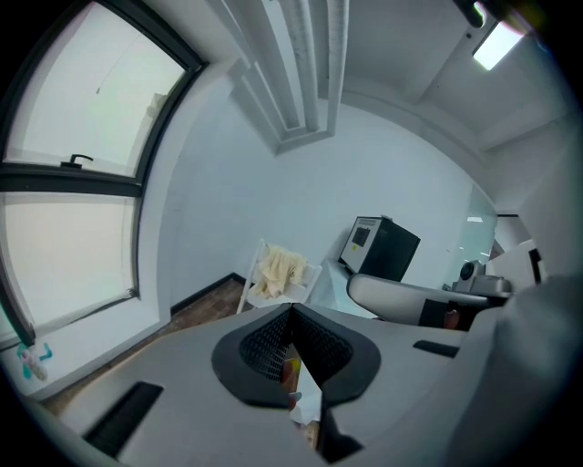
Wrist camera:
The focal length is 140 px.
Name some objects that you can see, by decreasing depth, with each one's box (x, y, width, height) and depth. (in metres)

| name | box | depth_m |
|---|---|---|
| black and white machine | [339, 216, 81, 66] | 0.804 |
| white chair | [237, 239, 85, 75] | 0.694 |
| cream cloth | [251, 245, 56, 53] | 0.650 |

